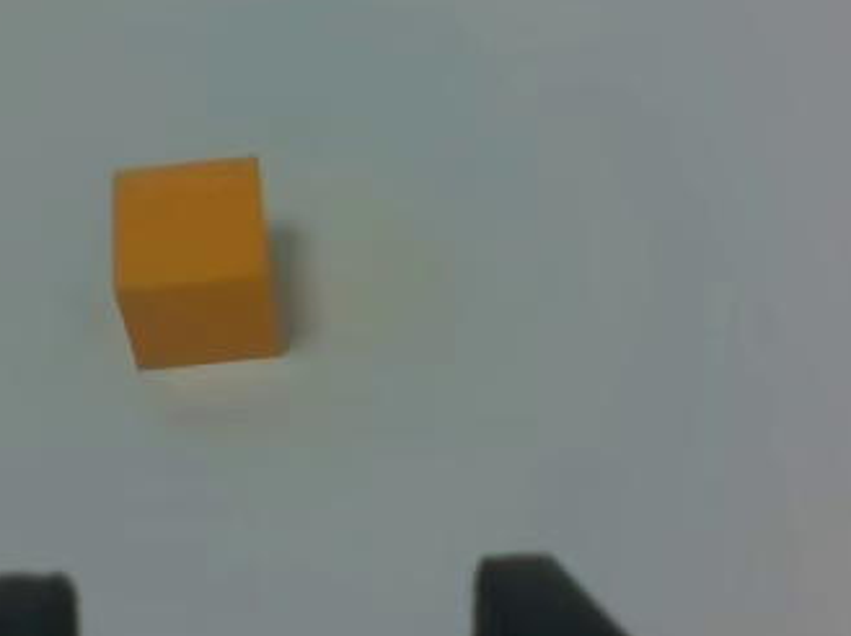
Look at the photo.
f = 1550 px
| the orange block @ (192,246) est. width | 0.040 metres |
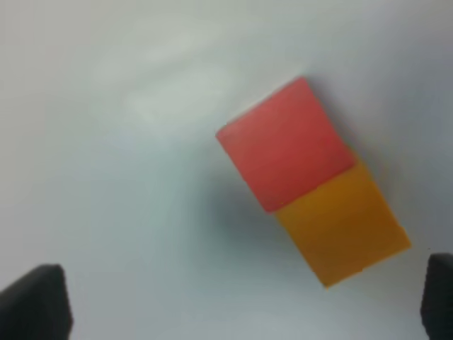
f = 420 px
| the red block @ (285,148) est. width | 0.039 metres |
